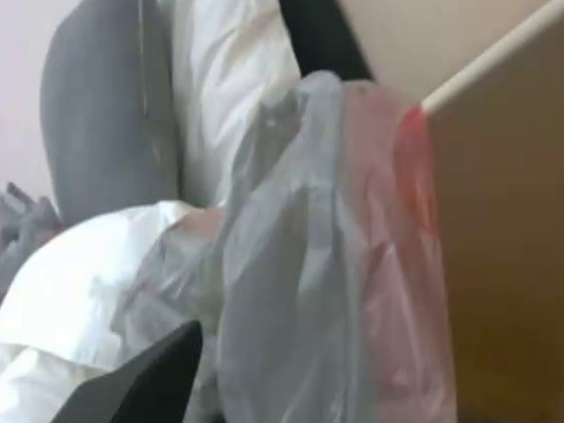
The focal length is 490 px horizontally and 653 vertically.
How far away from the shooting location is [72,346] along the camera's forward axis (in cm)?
47.8

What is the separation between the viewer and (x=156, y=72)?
0.793m

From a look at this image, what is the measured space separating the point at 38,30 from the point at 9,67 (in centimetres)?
24.0

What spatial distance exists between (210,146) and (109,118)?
144mm

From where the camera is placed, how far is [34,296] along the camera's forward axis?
1.781 ft

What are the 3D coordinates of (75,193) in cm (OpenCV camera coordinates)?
(-29.9, -1.6, 78.4)

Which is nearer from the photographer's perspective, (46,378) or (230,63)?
(46,378)

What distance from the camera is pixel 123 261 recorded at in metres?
0.468

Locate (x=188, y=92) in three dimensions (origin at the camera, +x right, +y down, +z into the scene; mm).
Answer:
(-141, -138, 822)

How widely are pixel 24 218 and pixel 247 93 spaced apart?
1.105ft

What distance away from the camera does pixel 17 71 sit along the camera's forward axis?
5.553 ft

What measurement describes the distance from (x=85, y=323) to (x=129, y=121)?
33.2cm

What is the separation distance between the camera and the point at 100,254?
1.586 feet

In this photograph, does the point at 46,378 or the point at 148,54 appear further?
the point at 148,54

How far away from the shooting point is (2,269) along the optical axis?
718 millimetres

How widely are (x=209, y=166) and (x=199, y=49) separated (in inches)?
5.31

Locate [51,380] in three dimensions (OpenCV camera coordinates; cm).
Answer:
(-22.1, 12.5, 50.9)

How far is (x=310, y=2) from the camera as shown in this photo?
86.2 centimetres

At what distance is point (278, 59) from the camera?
0.803m

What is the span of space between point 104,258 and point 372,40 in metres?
0.553
